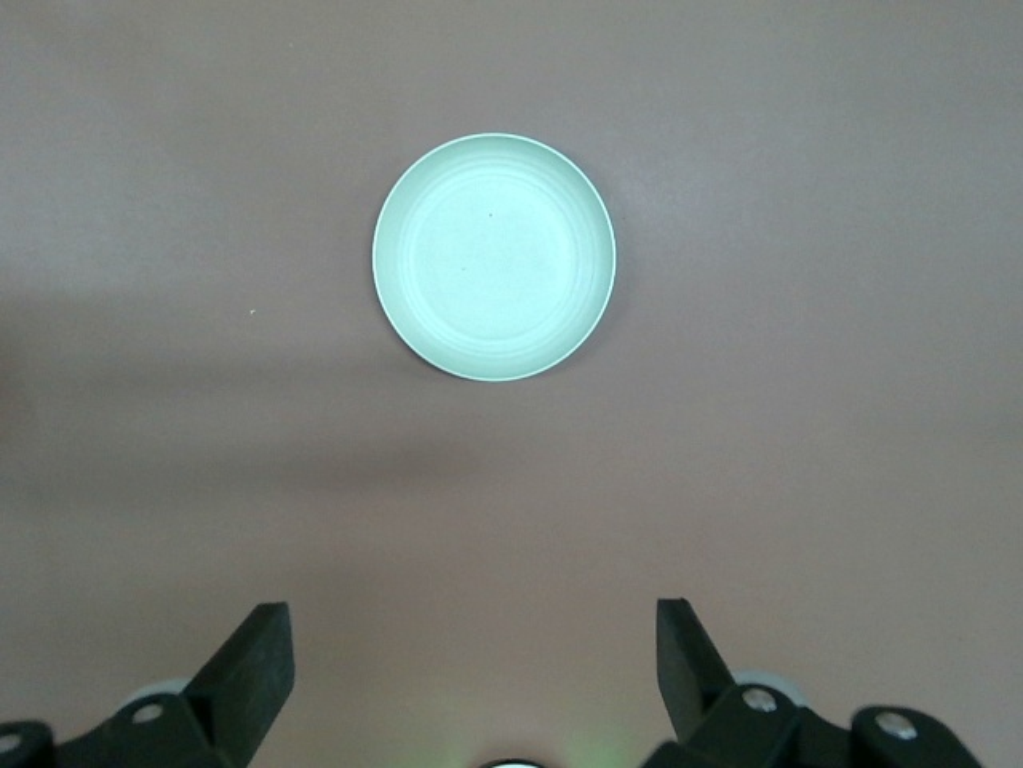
Looking at the picture, what's the actual width of the mint green plate? Reply in plain English.
About 0.225 m.
How far is the mint green plate from where the picture was taken? Reply in plain English.
Somewhere near 0.588 m.
